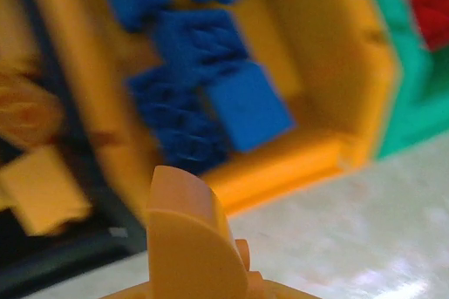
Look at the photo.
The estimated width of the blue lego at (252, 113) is 0.031 m.
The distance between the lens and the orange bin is 0.169 m.
